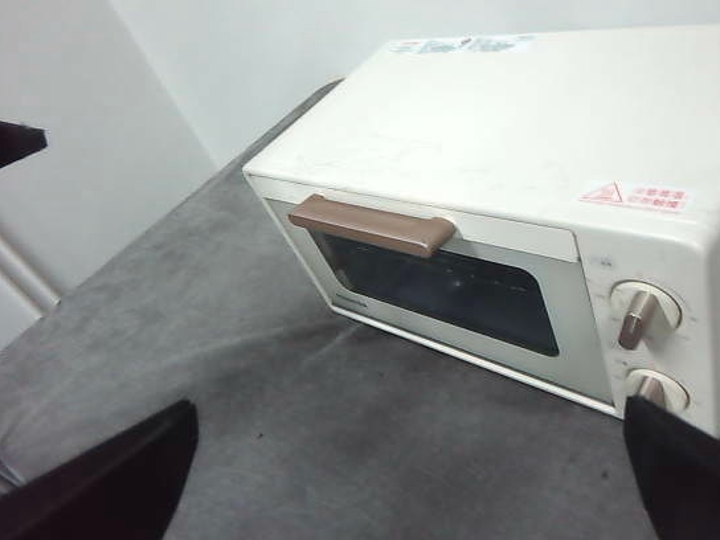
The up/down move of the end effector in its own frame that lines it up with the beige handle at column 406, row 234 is 4 cm down.
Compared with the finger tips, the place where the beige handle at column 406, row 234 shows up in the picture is higher.
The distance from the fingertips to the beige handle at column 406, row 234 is 25 cm.
